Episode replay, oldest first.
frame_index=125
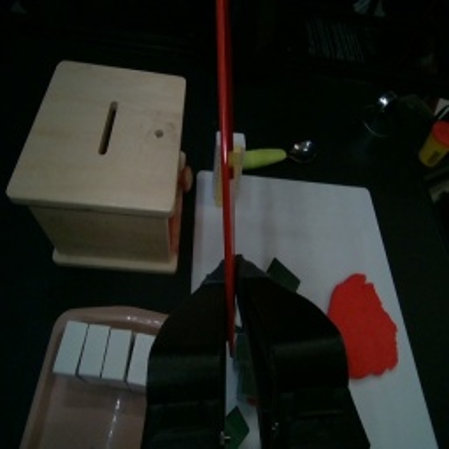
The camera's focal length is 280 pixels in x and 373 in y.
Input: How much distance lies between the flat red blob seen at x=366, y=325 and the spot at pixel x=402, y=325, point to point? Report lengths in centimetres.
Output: 5.8cm.
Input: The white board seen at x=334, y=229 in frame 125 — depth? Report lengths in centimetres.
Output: 39.9cm.
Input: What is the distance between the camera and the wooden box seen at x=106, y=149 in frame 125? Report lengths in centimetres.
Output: 29.0cm.
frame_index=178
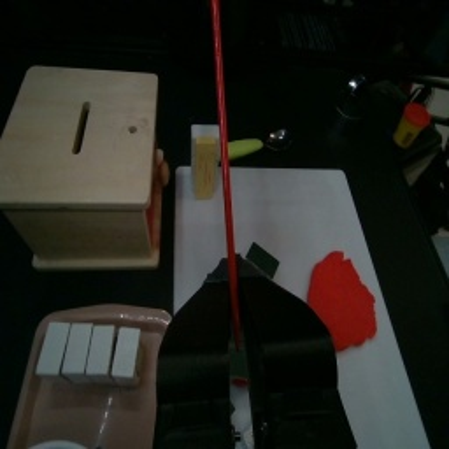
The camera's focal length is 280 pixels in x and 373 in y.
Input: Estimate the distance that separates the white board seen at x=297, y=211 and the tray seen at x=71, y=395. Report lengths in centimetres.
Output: 32.8cm.
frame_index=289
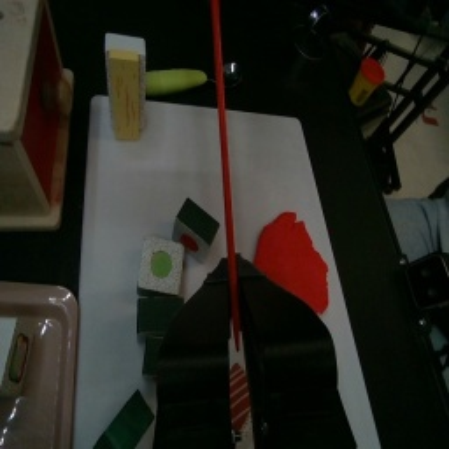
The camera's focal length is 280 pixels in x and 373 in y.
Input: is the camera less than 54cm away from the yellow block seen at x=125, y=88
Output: Yes.
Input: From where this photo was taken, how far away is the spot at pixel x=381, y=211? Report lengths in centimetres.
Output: 38.0cm.
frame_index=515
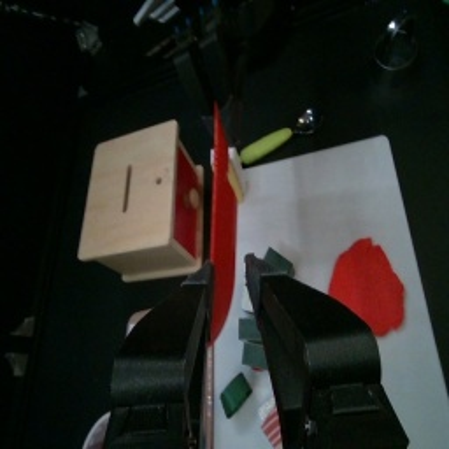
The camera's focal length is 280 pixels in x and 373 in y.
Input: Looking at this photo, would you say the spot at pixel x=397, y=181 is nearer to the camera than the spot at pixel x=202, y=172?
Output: Yes.
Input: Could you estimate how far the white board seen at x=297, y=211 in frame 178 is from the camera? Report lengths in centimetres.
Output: 40.7cm.
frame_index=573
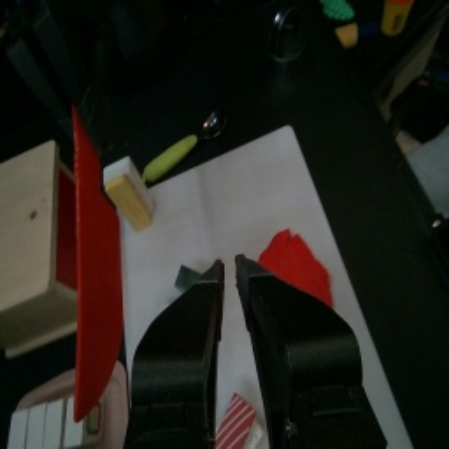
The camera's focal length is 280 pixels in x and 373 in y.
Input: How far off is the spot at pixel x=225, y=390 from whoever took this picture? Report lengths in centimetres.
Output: 30.2cm.
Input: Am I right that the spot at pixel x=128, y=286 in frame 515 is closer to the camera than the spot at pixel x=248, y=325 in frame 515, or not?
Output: No.
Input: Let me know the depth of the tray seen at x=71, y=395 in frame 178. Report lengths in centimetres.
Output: 27.8cm.
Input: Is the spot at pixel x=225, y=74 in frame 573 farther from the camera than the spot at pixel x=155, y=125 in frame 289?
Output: Yes.
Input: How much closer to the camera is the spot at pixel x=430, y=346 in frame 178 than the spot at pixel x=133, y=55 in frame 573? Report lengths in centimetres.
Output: 11.7cm.
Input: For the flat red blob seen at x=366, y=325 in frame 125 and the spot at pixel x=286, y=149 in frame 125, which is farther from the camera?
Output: The spot at pixel x=286, y=149 in frame 125.
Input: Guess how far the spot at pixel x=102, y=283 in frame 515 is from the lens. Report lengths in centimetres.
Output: 50.2cm.
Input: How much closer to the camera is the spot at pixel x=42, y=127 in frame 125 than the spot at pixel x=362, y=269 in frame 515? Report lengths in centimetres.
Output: 7.7cm.
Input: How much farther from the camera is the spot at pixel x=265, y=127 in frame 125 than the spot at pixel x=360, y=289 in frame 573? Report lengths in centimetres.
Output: 15.9cm.
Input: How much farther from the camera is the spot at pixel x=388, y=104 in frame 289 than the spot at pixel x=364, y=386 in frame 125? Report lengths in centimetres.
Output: 45.3cm.
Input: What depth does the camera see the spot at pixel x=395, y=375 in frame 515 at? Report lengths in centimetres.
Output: 31.7cm.
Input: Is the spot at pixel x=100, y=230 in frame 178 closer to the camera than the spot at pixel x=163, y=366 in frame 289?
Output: No.
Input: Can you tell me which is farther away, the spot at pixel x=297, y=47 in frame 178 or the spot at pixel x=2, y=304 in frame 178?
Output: The spot at pixel x=297, y=47 in frame 178.
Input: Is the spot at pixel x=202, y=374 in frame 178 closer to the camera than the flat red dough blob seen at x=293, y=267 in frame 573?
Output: Yes.
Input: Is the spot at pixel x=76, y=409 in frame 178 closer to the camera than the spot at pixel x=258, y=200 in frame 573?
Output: Yes.
